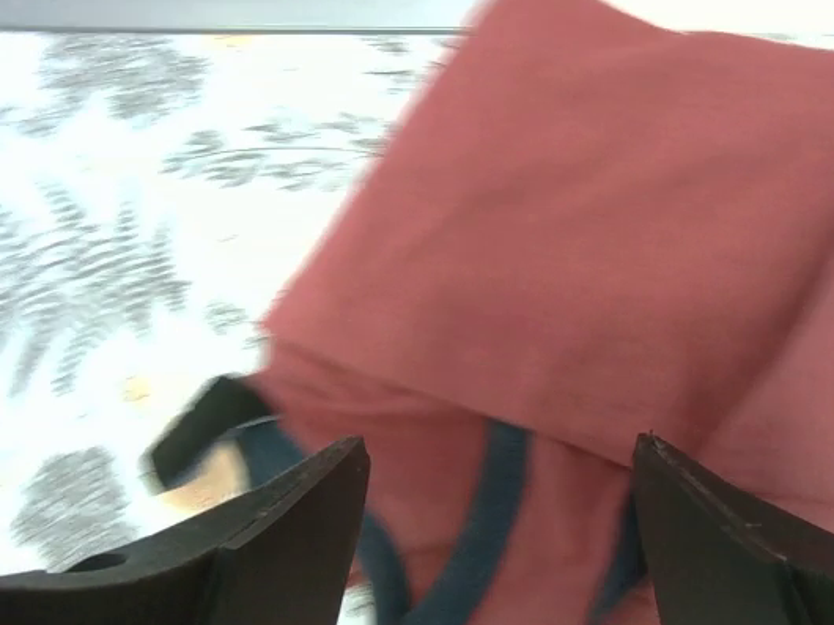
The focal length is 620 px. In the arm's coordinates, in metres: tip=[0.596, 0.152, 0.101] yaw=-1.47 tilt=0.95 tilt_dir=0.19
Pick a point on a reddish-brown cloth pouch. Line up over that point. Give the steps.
Reddish-brown cloth pouch: pixel (630, 271)
Where the gripper would land: (521, 442)
Offset right in the picture ≈ 0.036 m
Offset up in the picture ≈ 0.055 m
Picture right, in the arm's axes = (cos(yaw), sin(yaw)) = (cos(-1.47), sin(-1.47)) = (0.101, -0.995)
Picture up, in the arm's axes = (-sin(yaw), cos(yaw)) = (0.995, 0.101)
Move = offset right * picture right + offset up * picture up = 0.036 * (0.101, -0.995) + 0.055 * (0.995, 0.101) = (0.058, -0.030) m
Target = tip + move = (0.596, 0.152) + (0.058, -0.030) = (0.654, 0.122) m
Length of the move = sqrt(0.058^2 + (-0.030)^2) = 0.065 m
Lined up already (within 0.02 m)? 0.065 >= 0.02, so no
